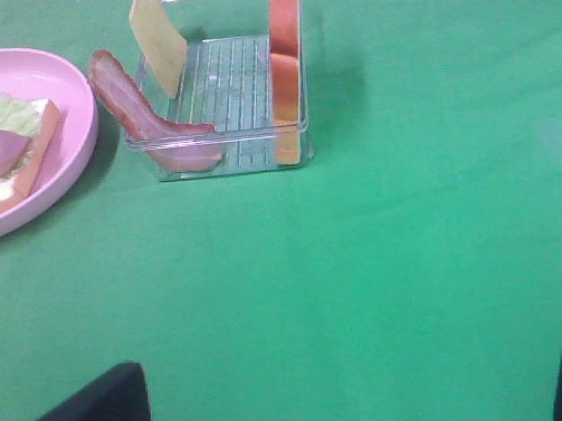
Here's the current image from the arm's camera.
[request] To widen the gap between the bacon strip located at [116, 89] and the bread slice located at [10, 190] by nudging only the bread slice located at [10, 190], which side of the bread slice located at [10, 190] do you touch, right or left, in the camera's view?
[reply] Right.
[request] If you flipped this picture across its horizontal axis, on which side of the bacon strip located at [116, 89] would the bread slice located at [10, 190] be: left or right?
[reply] Left.
